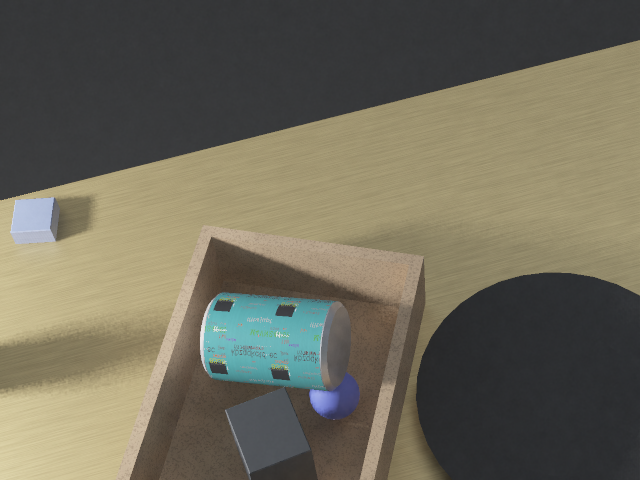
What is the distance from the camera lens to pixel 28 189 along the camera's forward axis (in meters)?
2.117

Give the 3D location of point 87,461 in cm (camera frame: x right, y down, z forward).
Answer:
(-20.0, 19.1, 109.9)

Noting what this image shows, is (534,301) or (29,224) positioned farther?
(29,224)

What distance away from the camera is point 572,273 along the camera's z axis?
45.08 inches

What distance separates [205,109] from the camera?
2.184 meters

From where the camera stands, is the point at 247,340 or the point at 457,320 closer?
the point at 247,340

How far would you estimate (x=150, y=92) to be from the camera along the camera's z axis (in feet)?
7.275

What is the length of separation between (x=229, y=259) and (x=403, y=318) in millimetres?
183

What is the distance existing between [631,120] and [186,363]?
503mm

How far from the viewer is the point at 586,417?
1078 mm

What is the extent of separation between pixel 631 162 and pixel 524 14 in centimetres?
106.5

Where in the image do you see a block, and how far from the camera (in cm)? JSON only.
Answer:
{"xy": [35, 220], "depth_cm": 123.0}

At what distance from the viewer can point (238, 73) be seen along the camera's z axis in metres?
2.225

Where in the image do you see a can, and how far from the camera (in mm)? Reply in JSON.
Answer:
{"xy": [276, 341], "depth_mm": 1026}

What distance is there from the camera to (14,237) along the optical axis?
1.231 m

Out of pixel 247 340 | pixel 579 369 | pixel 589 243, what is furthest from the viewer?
pixel 589 243

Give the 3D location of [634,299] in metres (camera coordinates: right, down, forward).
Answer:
(0.277, 0.052, 1.125)

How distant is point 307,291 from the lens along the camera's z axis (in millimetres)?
1172

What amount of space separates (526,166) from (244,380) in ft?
1.221
